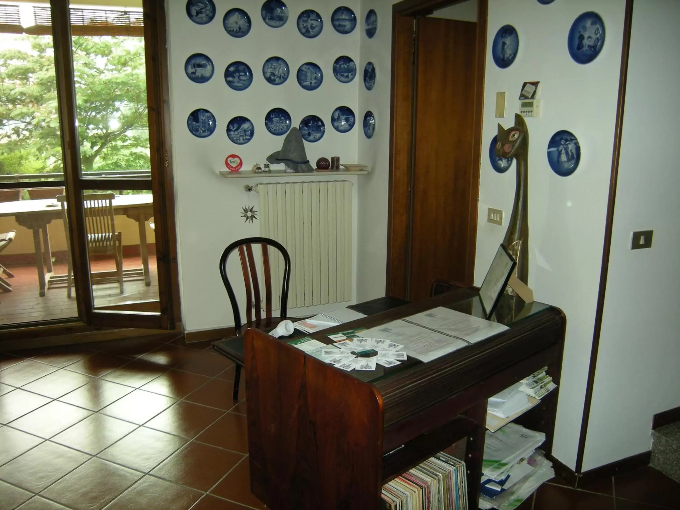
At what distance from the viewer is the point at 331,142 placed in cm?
403

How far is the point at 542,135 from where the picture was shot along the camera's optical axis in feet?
7.93

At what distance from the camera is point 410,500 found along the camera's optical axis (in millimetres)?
1876

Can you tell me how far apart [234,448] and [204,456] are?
14 cm

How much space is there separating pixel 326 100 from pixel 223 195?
0.98 m

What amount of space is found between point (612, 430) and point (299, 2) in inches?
123

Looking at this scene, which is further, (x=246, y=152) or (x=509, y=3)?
(x=246, y=152)

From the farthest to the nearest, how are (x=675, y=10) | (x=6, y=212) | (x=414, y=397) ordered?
(x=6, y=212)
(x=675, y=10)
(x=414, y=397)

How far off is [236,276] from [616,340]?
8.10 ft

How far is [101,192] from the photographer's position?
3812 millimetres

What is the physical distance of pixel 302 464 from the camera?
1961mm

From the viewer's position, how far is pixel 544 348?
2295mm

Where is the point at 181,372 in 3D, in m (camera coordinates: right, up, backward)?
(-0.99, -0.73, -3.51)

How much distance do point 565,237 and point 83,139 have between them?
3.02 m

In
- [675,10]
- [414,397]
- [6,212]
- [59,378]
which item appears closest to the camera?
[414,397]

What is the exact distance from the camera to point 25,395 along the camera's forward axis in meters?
3.20

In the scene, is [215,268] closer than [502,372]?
No

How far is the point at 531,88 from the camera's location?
7.96 feet

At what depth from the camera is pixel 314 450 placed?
1898 mm

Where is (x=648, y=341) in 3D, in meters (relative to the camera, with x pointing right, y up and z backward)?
(1.34, -0.38, -2.46)

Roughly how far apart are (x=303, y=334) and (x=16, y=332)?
2.65 m

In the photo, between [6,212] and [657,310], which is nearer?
[657,310]

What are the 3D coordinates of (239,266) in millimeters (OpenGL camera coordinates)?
(-704, -80, -3957)
